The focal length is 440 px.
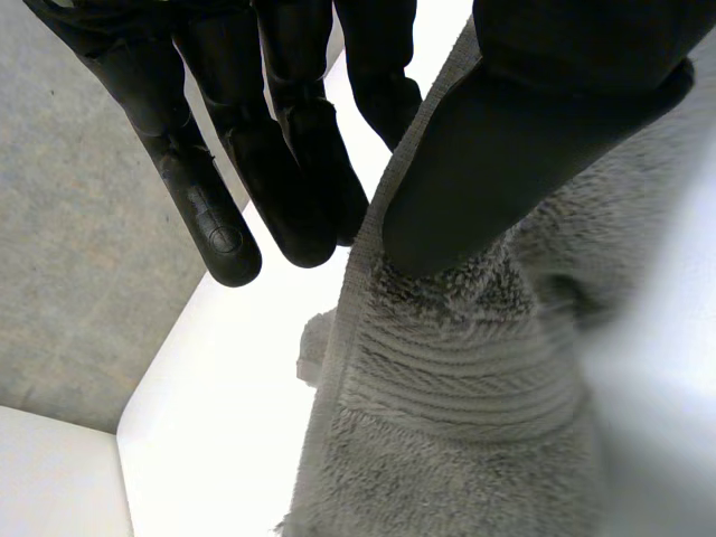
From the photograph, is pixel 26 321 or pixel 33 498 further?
pixel 26 321

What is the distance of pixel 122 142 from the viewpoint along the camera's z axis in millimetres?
672

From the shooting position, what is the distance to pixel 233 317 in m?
0.611

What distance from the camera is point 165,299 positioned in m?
0.750

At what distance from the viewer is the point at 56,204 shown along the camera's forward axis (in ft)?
2.102

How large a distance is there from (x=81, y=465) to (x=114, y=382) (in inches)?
6.22

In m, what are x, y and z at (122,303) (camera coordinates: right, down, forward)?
(-0.387, 0.052, 0.714)

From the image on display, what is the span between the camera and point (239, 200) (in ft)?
2.572

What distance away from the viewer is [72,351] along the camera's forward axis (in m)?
0.688

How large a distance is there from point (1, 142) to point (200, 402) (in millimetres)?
449

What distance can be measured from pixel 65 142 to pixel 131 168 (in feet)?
0.298

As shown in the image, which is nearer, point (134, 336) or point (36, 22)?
point (36, 22)

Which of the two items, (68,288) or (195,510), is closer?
(195,510)

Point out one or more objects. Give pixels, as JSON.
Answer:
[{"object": "towel", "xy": [459, 403]}]

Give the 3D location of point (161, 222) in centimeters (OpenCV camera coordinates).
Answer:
(-32.6, -8.3, 72.3)

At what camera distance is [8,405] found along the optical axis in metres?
0.654

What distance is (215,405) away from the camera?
0.529 meters

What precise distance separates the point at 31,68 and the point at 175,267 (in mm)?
339
